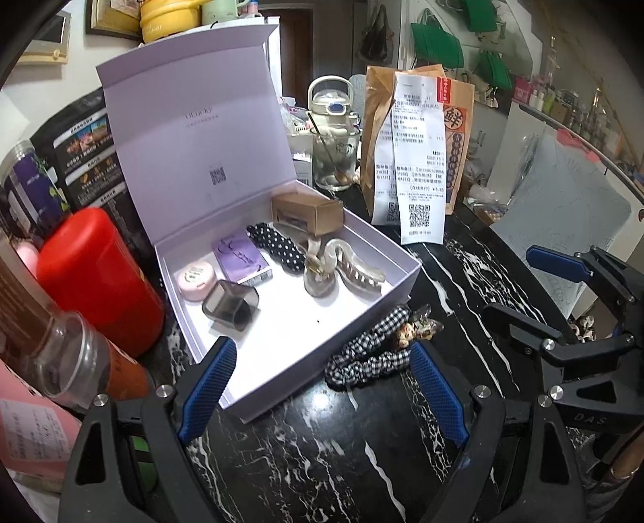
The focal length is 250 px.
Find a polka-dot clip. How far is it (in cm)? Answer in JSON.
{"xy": [278, 248], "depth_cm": 30.0}
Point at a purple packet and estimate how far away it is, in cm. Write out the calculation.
Position in the image: (242, 258)
Opposite edges: (222, 271), (259, 251)
Size in pixels = √((259 − 222)² + (271 − 251)²) = 42 px
True size ≈ 5.1 cm
Distance from the camera = focal length × true size ÷ size in pixels = 250 × 5.1 ÷ 42 = 30.4 cm
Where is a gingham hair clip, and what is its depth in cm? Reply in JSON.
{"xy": [370, 354], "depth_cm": 21.0}
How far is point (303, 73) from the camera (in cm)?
280.1
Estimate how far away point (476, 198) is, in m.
1.362
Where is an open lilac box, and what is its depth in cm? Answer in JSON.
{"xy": [330, 338], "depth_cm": 18.3}
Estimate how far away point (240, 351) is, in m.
0.229
